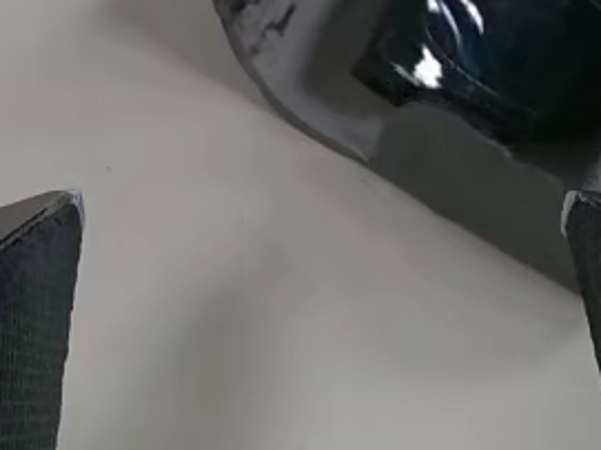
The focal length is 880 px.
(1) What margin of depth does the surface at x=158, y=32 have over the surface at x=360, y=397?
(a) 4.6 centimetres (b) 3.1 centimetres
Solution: (b)
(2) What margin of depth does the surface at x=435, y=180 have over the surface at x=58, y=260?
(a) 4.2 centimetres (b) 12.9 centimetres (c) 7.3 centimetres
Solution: (c)
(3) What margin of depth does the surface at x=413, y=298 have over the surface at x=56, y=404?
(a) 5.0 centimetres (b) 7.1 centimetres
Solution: (b)
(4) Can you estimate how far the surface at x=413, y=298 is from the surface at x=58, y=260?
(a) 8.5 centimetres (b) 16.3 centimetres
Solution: (a)
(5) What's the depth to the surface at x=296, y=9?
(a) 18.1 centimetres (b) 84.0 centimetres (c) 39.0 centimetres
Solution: (a)
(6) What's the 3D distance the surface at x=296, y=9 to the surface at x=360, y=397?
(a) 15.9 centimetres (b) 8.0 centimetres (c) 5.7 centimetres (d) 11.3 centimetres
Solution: (b)
